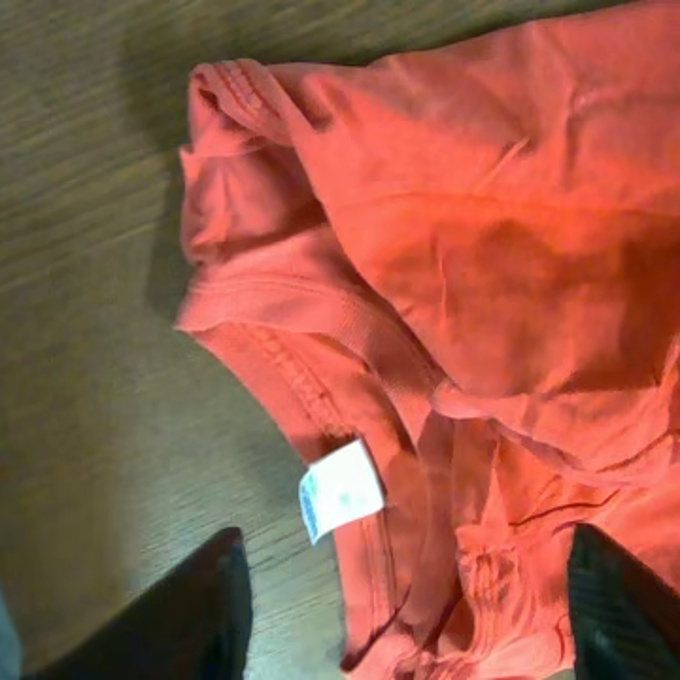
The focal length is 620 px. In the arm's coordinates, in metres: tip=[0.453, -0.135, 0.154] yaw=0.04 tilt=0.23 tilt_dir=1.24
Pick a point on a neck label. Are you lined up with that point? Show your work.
Neck label: at (337, 501)
Spot straight below the gripper: (381, 331)
Offset right in the picture ~ -0.018 m
Offset up in the picture ~ -0.073 m
Picture right, in the arm's axes = (cos(yaw), sin(yaw)) = (cos(0.04), sin(0.04)) = (0.999, 0.040)
Picture up, in the arm's axes = (-sin(yaw), cos(yaw)) = (-0.040, 0.999)
Move = offset right * picture right + offset up * picture up = -0.018 * (0.999, 0.040) + (-0.073) * (-0.040, 0.999) = (-0.015, -0.074) m
Target = tip + move = (0.453, -0.135) + (-0.015, -0.074) = (0.438, -0.209) m
Distance to move = sqrt((-0.015)**2 + (-0.074)**2) = 0.076 m
Lined up (within 0.02 m)? 0.076 >= 0.02, so no
